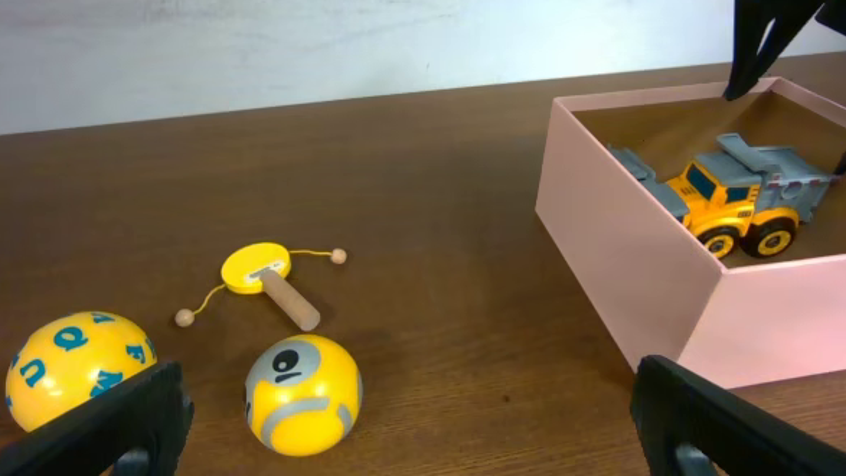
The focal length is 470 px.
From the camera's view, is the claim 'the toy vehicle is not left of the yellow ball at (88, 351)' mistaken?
no

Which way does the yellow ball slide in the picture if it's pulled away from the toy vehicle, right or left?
left

